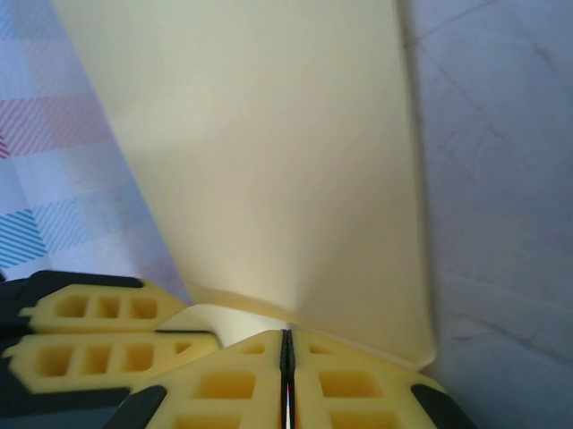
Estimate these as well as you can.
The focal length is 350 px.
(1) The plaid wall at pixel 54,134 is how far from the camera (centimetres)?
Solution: 24.7 centimetres or so.
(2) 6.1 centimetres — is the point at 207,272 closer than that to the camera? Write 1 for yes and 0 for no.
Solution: 0
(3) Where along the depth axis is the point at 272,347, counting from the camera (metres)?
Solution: I'd estimate 0.078 metres.
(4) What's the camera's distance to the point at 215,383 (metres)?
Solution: It's roughly 0.070 metres from the lens.
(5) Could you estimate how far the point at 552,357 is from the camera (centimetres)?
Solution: Maybe 5.0 centimetres.
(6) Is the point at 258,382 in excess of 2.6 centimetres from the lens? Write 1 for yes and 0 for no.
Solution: 1
